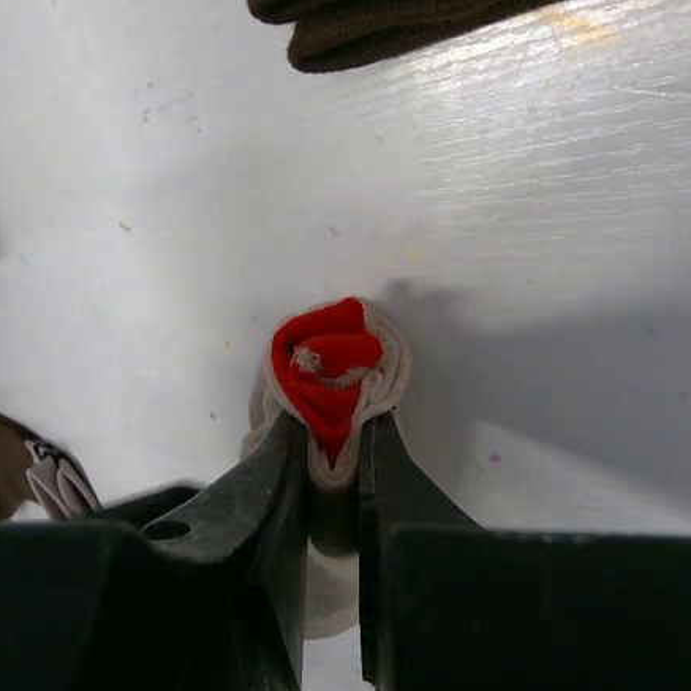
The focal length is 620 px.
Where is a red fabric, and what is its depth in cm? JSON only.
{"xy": [326, 342], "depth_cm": 13.0}
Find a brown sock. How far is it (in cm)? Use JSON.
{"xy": [361, 13], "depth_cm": 10.4}
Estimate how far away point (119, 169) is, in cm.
20.0
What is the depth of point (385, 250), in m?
0.143
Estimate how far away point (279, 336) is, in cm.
13.3
